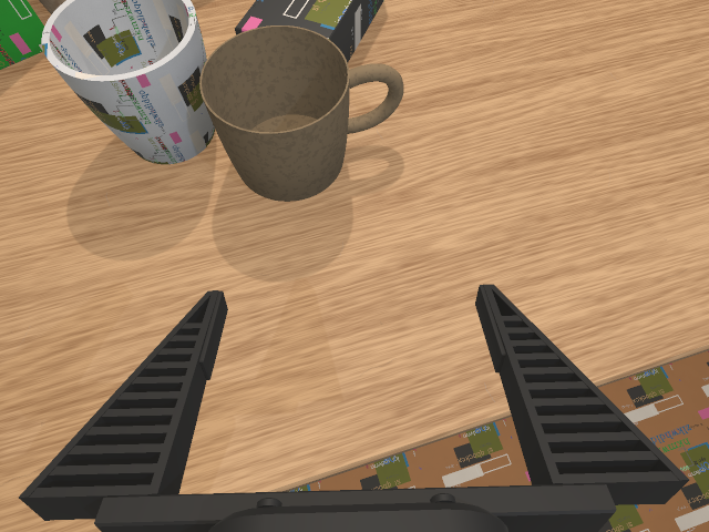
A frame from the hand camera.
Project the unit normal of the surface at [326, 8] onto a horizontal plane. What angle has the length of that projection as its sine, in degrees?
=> 0
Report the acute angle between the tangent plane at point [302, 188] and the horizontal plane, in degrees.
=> 83
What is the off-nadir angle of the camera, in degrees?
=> 26
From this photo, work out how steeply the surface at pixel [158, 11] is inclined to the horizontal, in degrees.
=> 85
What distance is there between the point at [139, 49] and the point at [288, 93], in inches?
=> 4
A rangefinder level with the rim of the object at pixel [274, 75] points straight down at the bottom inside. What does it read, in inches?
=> 3
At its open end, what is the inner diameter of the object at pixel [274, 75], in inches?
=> 3
